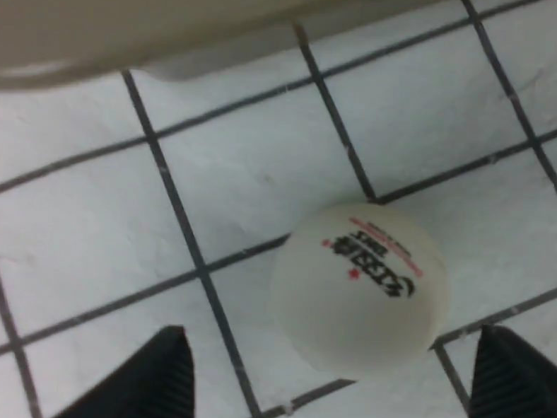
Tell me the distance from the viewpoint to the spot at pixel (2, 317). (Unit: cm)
Close to 16.3 centimetres.
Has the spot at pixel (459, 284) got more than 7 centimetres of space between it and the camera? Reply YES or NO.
YES
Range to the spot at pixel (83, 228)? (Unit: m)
0.169 metres or so.
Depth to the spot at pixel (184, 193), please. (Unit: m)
Around 0.171 metres.
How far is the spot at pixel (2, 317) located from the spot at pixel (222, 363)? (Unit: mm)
That's roughly 55 millimetres.
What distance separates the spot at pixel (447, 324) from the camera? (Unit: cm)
The depth is 16.1 centimetres.
